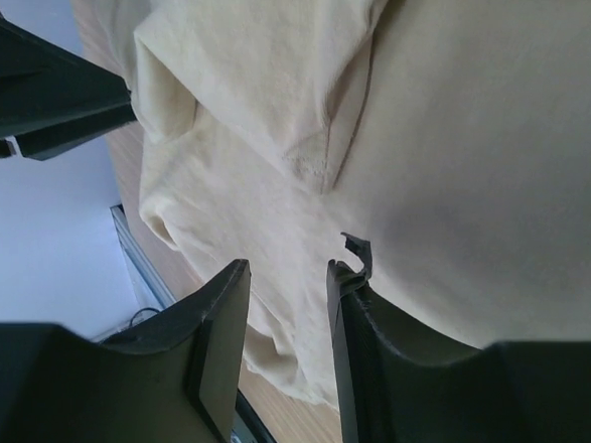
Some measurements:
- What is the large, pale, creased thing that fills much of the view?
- It is a piece of beige cloth with folds in it.
- What is the depth value of the point at x=325, y=372?
- approx. 21.3 cm
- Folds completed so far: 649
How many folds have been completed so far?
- 649 folds
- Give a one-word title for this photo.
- Fabric
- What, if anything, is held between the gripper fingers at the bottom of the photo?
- Nothing that can be seen
- Any idea how far the point at x=96, y=95 is from the point at x=7, y=119?
- approx. 3.9 cm
